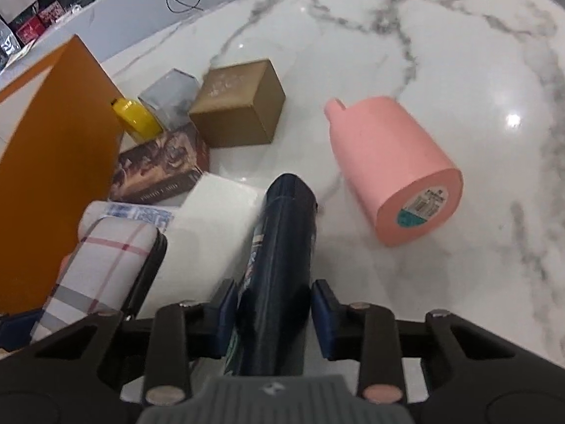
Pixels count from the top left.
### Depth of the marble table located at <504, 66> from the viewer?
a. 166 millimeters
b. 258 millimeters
b.

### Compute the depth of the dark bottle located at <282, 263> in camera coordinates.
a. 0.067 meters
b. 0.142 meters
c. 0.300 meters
b.

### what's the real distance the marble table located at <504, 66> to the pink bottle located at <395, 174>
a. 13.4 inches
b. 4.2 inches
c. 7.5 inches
c.

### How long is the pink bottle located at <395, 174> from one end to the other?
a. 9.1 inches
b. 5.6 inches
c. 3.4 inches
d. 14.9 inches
c.

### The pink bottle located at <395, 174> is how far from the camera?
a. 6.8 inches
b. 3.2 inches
a.

